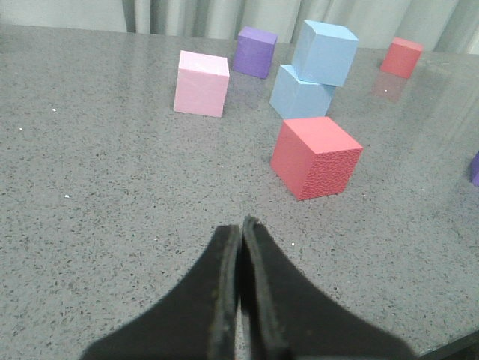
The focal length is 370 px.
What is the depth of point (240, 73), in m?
0.62
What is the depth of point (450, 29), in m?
1.01
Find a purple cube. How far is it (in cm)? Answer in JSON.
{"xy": [255, 49], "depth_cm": 59.4}
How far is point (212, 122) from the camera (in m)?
0.47
